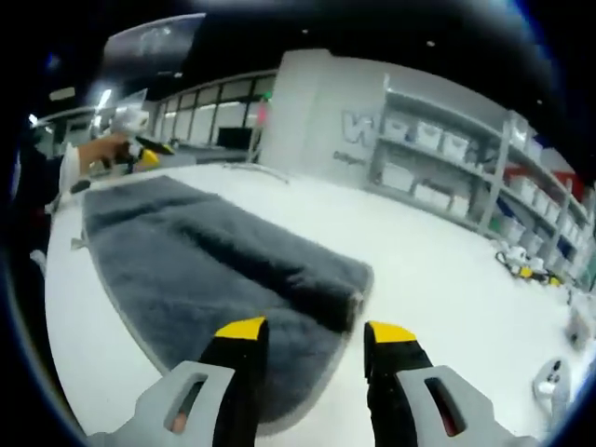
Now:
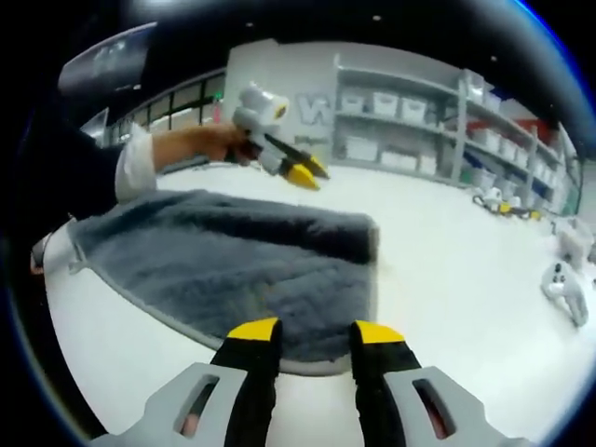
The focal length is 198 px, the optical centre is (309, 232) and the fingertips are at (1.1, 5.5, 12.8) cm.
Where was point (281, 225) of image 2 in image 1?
[262, 266]
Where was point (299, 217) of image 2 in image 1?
[283, 262]
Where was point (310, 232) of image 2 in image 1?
[289, 282]
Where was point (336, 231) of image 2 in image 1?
[315, 290]
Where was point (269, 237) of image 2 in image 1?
[250, 272]
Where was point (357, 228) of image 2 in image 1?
[335, 291]
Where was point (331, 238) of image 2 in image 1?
[309, 295]
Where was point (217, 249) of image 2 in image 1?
[198, 271]
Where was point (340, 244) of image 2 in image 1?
[318, 302]
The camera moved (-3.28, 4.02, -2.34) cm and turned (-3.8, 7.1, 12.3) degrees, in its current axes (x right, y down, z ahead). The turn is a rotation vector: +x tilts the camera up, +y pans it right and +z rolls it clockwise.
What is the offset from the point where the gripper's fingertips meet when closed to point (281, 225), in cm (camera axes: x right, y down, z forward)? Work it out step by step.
Same point in image 1: (262, 266)
Lens distortion: small
Corrected for the turn = (262, 266) rotated by (3.8, -7.1, -12.3) degrees = (243, 266)
Shift in y = 266 - 225 = 41 px
Pixels from centre = 266 - 232 = 34 px
Depth = (focal length · move down - pixels from centre · move ahead) / shift = (198 · 4.02 - 34 · (-2.34)) / 41 = (795.96 - (-79.56)) / 41 = 875.52 / 41 = 21.4 cm
Right of the camera = (x - centre x) · depth / focal length = (281 - 309) · 21.4 / 198 = -3.0 cm
Down from the camera = (y - centre y) · depth / focal length = (225 - 232) · 21.4 / 198 = -0.8 cm
Offset = (right, down, depth) - fingertips = (-3.0, -0.8, 21.4) - (1.1, 5.5, 12.8) = (-4.1, -6.3, 8.6) cm
If I closed now, would that point be between the fingertips? no
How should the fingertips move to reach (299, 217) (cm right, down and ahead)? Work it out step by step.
Same point in image 1: (283, 262)
Lens distortion: small
Corrected for the turn = (283, 262) rotated by (3.8, -7.1, -12.3) degrees = (264, 257)
Shift in y = 257 - 217 = 40 px
Pixels from centre = 257 - 232 = 25 px
Depth = (focal length · move down - pixels from centre · move ahead) / shift = (198 · 4.02 - 25 · (-2.34)) / 40 = (795.96 - (-58.5)) / 40 = 854.46 / 40 = 21.4 cm
Right of the camera = (x - centre x) · depth / focal length = (299 - 309) · 21.4 / 198 = -1.1 cm
Down from the camera = (y - centre y) · depth / focal length = (217 - 232) · 21.4 / 198 = -1.6 cm
Offset = (right, down, depth) - fingertips = (-1.1, -1.6, 21.4) - (1.1, 5.5, 12.8) = (-2.2, -7.1, 8.6) cm
If I closed now, would that point be between the fingertips? no
